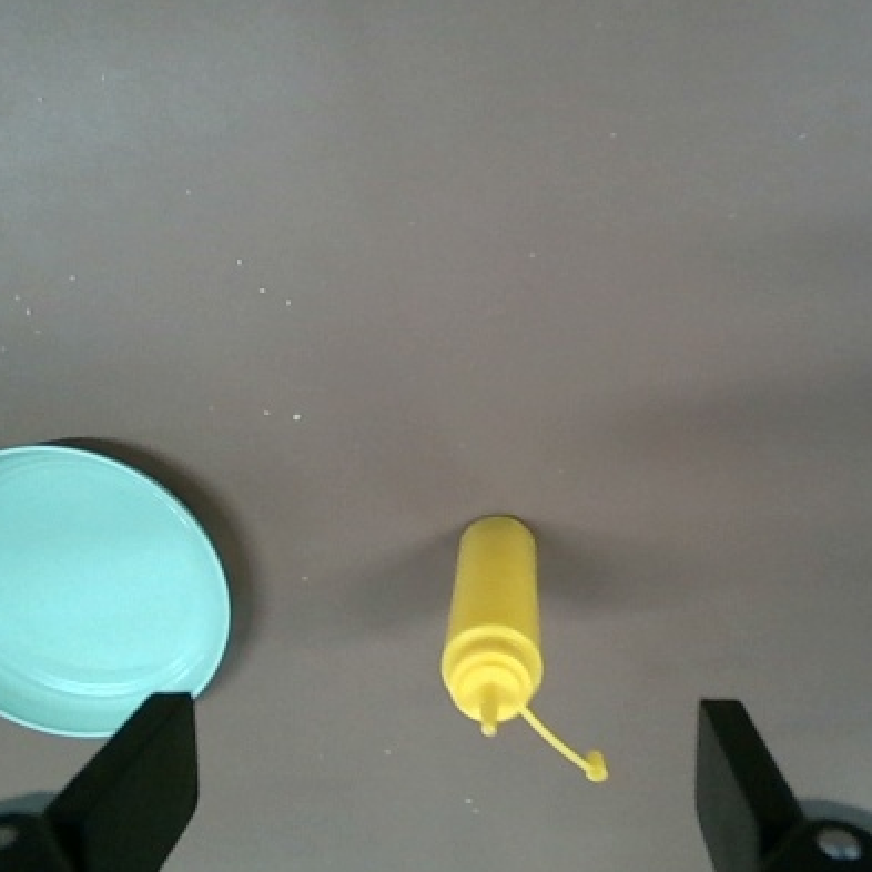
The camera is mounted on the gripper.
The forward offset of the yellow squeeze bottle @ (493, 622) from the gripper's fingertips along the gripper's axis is 23.7 cm.
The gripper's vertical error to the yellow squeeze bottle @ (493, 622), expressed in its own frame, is 7.2 cm down.
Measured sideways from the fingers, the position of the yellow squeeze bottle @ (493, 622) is 0.5 cm right.
